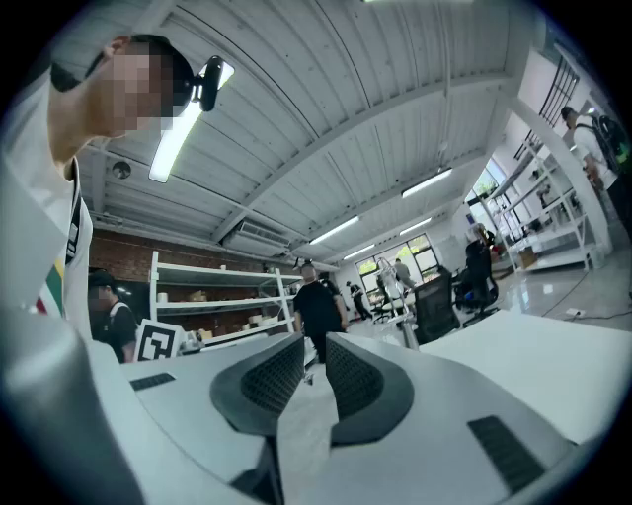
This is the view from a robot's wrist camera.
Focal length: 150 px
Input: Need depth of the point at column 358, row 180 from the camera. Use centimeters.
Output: I'd estimate 250 cm.
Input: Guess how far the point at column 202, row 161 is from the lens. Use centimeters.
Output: 140 cm or so.
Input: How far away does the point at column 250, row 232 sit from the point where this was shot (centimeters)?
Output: That's 261 cm.
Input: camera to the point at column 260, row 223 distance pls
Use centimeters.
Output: Around 278 cm.
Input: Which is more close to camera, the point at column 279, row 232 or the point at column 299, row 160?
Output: The closer one is the point at column 299, row 160.
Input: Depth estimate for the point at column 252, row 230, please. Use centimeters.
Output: About 266 cm from the camera.
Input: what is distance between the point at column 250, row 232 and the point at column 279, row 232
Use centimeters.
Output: Approximately 81 cm.
